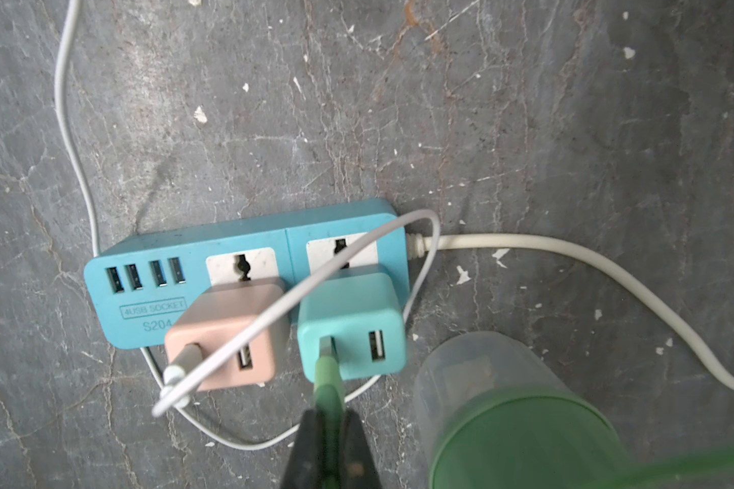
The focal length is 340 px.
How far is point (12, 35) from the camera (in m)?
0.163
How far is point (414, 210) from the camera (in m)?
0.189
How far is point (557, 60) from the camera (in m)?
0.170
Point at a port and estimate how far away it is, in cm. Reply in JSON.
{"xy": [112, 270], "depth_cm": 16.8}
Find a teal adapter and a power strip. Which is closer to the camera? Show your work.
Teal adapter: at (352, 308), depth ≈ 12.8 cm
Power strip: at (153, 272), depth ≈ 16.6 cm
Depths: 12.8 < 16.6
Closer: teal adapter
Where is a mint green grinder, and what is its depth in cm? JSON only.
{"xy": [518, 441], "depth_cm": 13.5}
